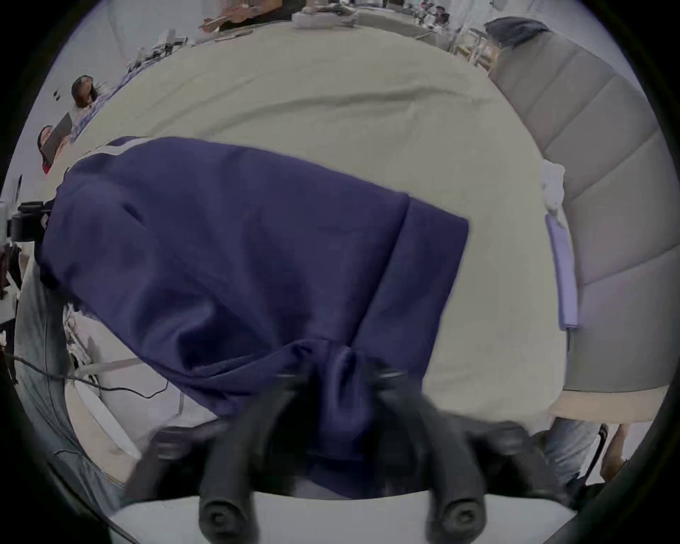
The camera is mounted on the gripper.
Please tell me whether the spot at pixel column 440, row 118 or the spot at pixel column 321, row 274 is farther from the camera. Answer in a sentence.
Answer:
The spot at pixel column 440, row 118 is the farther one.
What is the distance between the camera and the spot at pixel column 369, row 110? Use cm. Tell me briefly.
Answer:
17.7 cm from the camera.
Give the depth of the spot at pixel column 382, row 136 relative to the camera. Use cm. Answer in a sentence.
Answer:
That's 16.8 cm.
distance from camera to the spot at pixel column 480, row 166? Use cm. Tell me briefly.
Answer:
Looks like 18.1 cm.
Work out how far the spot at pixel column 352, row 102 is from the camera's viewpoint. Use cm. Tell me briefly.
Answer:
Approximately 17.8 cm.
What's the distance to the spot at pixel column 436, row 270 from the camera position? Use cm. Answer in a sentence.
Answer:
The spot at pixel column 436, row 270 sits about 14.1 cm away.
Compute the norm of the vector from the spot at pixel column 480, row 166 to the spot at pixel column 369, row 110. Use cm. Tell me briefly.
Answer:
roughly 14.5 cm
